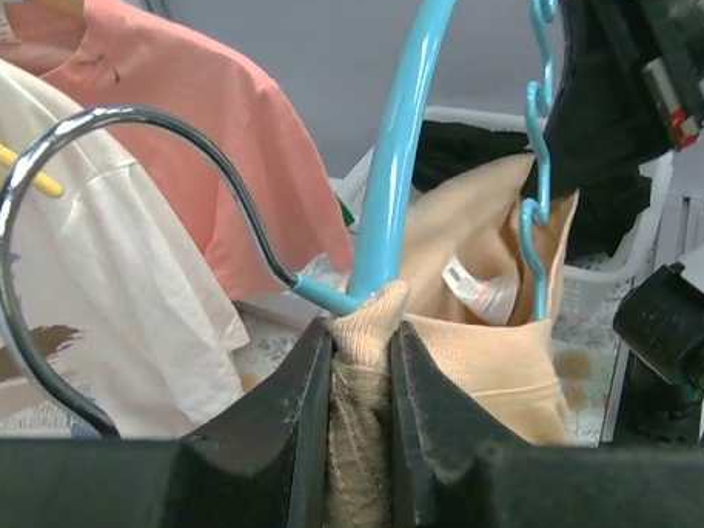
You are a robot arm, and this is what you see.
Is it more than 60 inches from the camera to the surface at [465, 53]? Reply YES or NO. NO
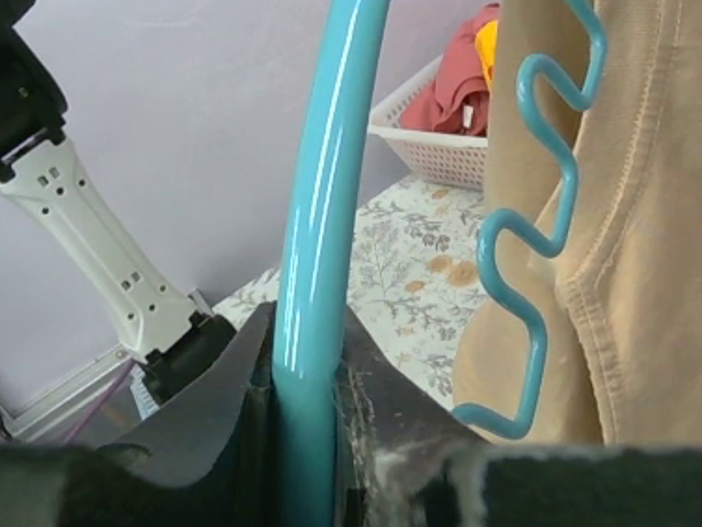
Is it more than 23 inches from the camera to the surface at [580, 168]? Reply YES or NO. NO
